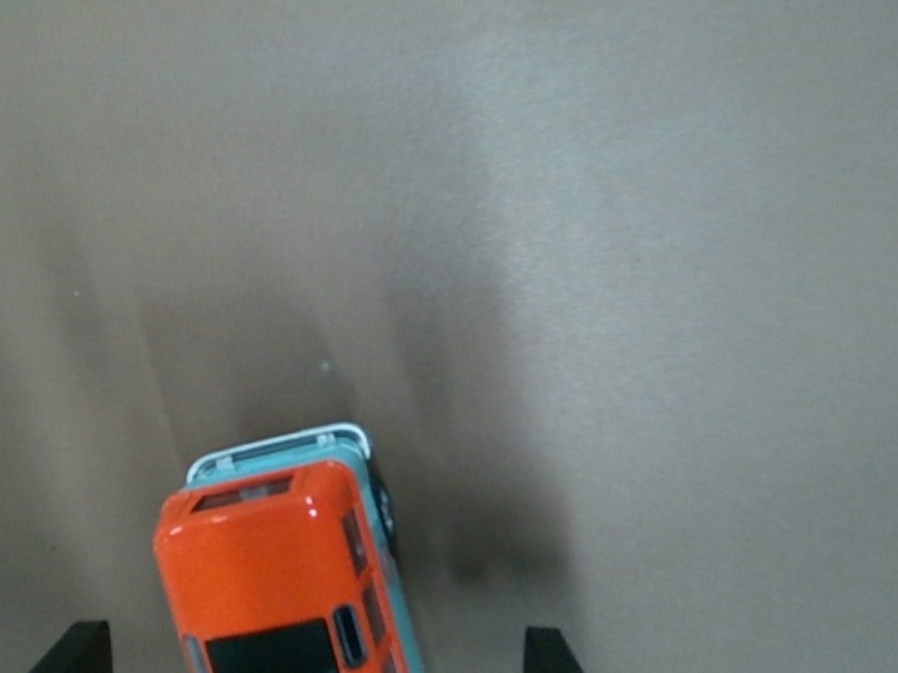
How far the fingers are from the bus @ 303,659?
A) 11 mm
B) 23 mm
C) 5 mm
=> B
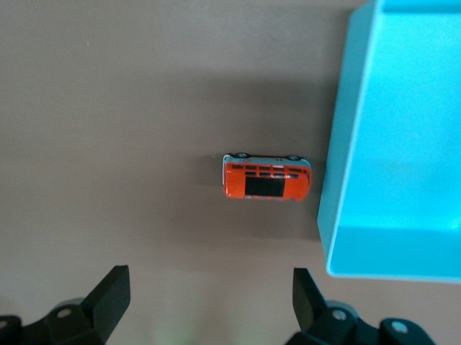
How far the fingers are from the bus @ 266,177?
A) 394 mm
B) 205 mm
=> B
